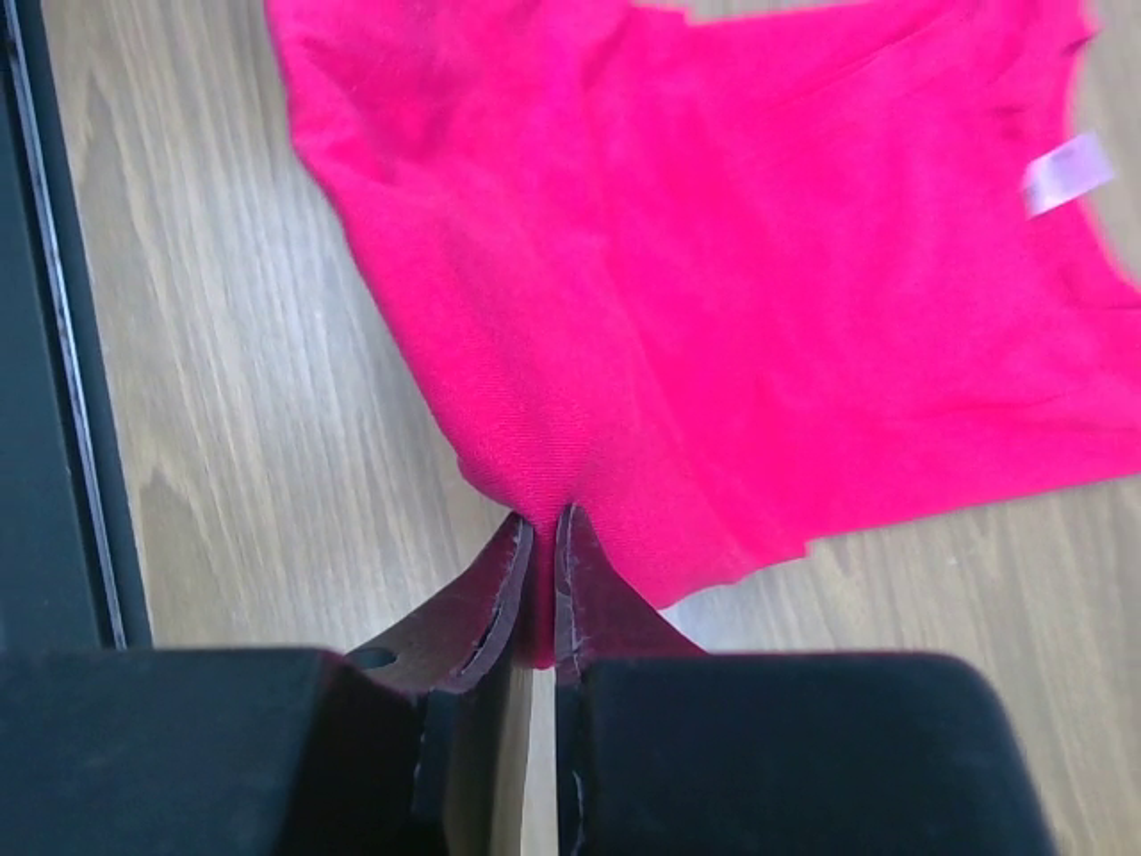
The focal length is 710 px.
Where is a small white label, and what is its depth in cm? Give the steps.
Location: (1075, 168)
Edge pixels: (1052, 153), (1075, 199)
Size in the image = √((1075 − 1052)² + (199 − 153)²) = 51 px
Real size ≈ 2.6 cm
Distance from the camera = focal length × real size / size in the image = 710 × 2.6 / 51 = 36.2 cm
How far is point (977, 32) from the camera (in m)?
0.342
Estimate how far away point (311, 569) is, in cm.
32.2
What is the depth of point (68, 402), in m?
0.321
